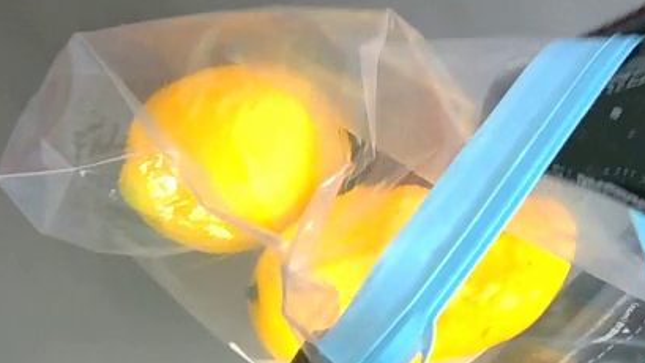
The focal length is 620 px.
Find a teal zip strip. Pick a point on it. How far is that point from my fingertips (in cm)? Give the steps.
Where the fingertips would meet: at (335, 345), depth: about 14.9 cm
Teal zip strip: at (384, 329), depth: about 9.9 cm
Forward = object depth - fingertip depth = 9.9 - 14.9 = -5.0 cm
Right of the fingertips: about 0.8 cm
Down from the fingertips: about -0.9 cm
Total distance = sqrt(forward^2 + right^2 + down^2) = sqrt((-5.0)^2 + 0.8^2 + (-0.9)^2) = 5.1 cm
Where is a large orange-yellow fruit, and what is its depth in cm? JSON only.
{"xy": [213, 114], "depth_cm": 19.6}
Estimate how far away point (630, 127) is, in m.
0.110
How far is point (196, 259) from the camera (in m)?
0.272
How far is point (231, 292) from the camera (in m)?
0.282
